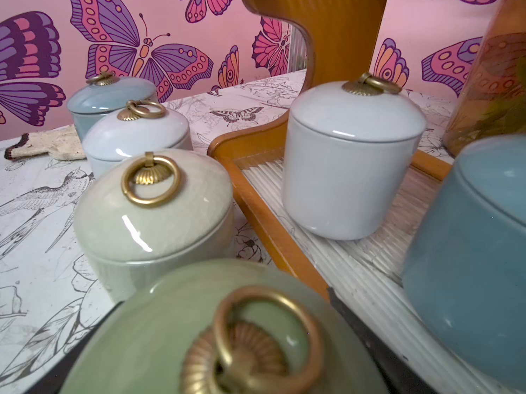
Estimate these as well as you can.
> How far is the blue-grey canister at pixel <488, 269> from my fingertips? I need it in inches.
4.0 in in a straight line.
